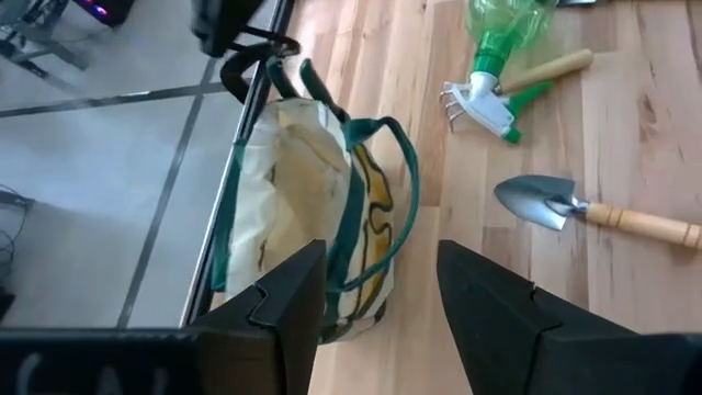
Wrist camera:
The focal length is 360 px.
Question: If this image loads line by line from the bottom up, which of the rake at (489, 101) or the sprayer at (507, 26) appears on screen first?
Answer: The rake.

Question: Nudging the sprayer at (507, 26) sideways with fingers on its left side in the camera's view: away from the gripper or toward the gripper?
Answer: Away from the gripper.

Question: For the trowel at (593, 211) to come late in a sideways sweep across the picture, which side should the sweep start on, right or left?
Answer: Left.

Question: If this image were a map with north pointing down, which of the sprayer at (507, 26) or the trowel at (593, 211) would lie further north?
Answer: The trowel.

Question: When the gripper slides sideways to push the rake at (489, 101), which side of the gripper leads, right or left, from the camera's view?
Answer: Right.

